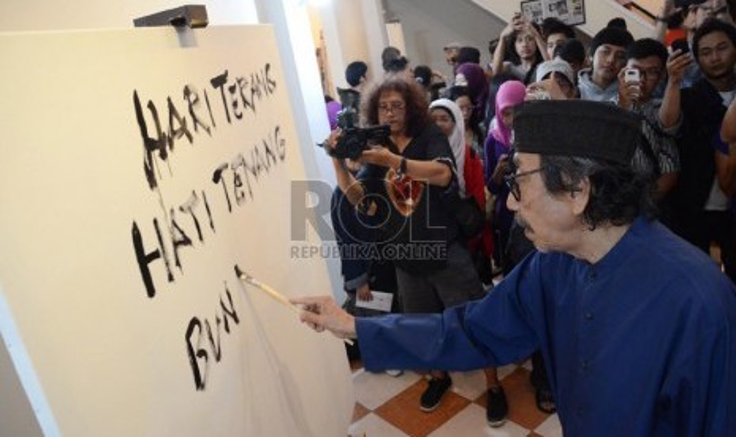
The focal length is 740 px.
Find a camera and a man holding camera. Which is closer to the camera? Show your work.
Camera: pixel (356, 136), depth ≈ 269.9 cm
Man holding camera: pixel (410, 209), depth ≈ 299.1 cm
Comparison: 269.9 < 299.1
Closer to the camera: camera
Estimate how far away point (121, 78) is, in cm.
160.1
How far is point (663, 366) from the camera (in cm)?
171.0
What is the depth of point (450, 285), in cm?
311.4
